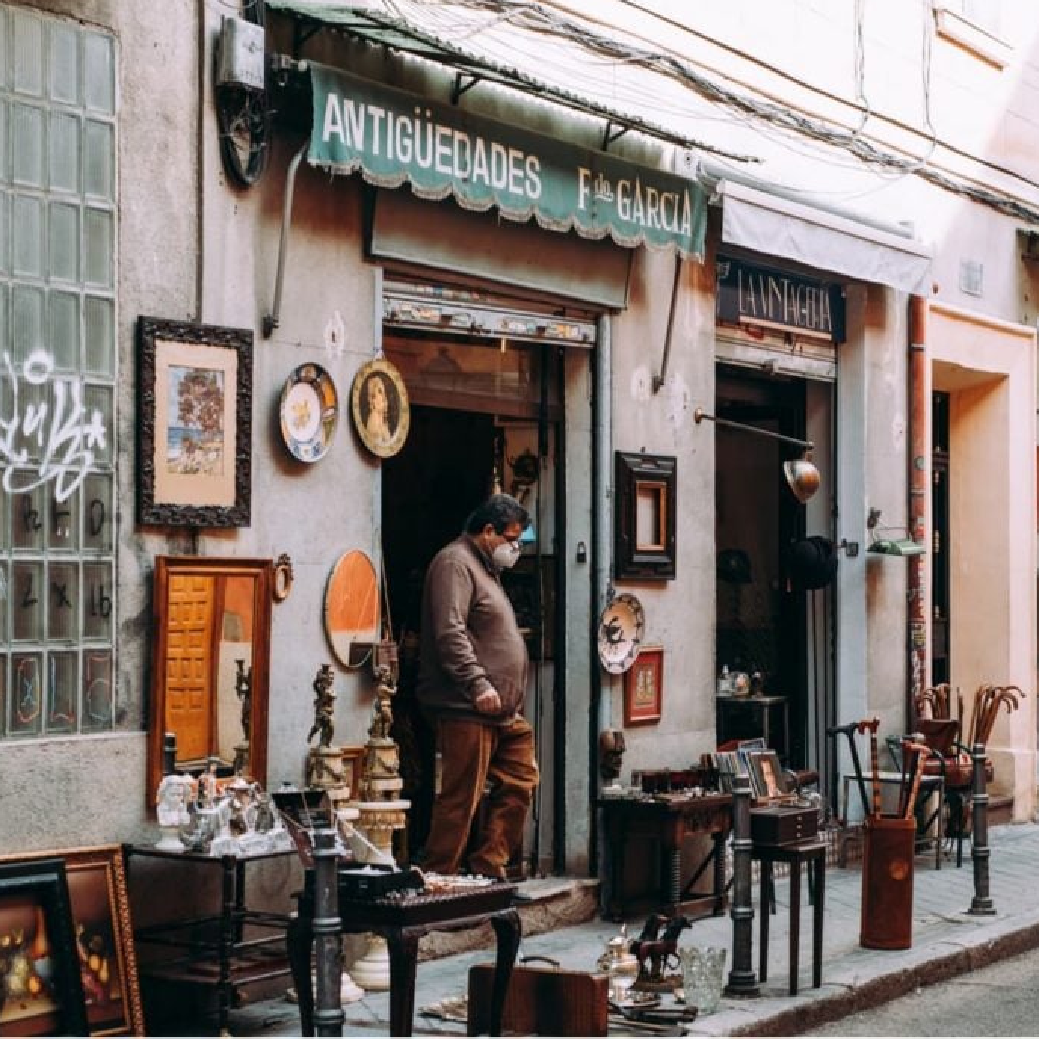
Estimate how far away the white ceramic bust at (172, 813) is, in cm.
738.7
